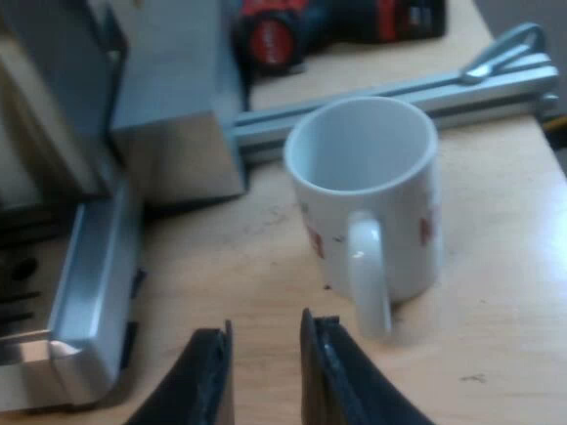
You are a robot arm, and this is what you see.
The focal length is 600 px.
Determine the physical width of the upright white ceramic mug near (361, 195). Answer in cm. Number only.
7.5
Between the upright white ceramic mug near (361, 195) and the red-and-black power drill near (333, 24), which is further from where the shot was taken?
red-and-black power drill
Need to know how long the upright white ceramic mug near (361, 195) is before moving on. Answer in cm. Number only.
12.3
